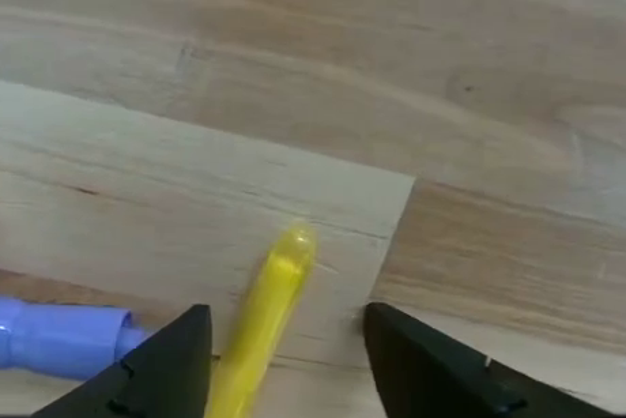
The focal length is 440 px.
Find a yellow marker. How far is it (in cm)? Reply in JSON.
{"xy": [240, 369], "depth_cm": 10.5}
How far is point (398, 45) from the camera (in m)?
0.08
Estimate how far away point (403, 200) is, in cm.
9.2
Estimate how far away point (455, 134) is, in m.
0.09
